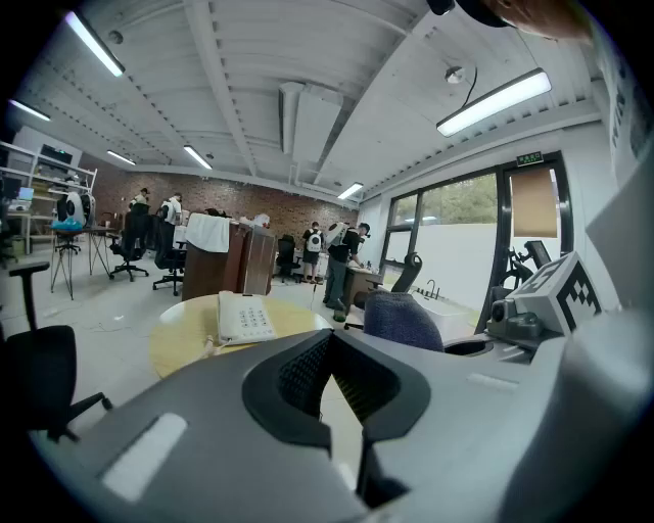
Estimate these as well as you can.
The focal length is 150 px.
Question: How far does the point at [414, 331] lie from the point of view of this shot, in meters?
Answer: about 0.116 m

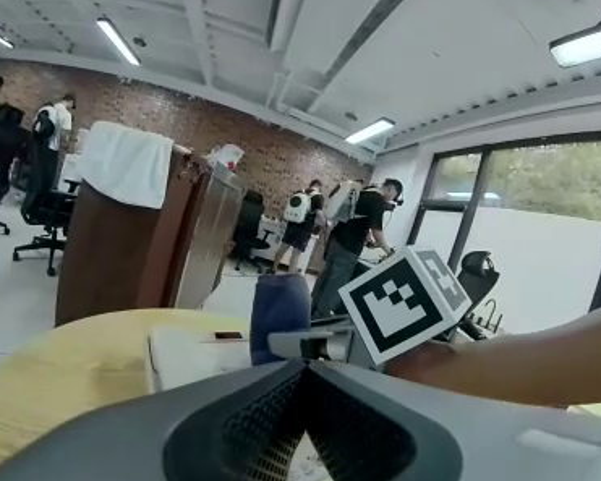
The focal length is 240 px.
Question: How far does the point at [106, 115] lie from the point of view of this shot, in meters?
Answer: about 3.305 m

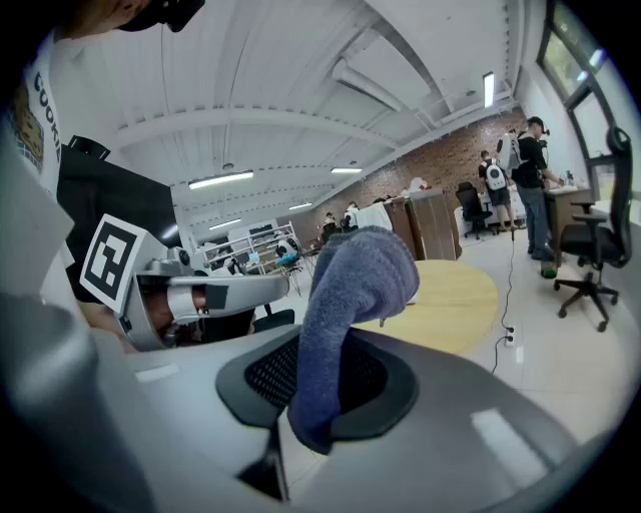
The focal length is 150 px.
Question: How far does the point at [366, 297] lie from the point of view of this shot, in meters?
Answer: about 0.077 m

